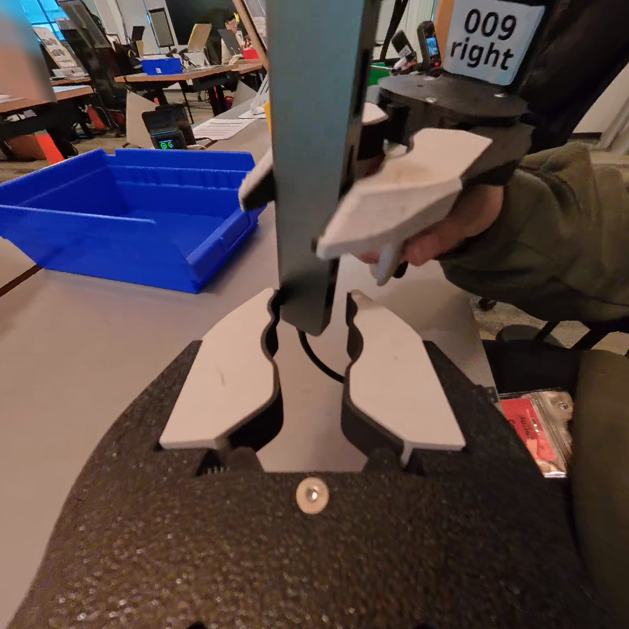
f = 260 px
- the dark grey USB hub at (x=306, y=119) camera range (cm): 7.4
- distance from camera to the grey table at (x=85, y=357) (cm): 26.9
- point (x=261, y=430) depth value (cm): 7.0
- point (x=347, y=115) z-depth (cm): 6.9
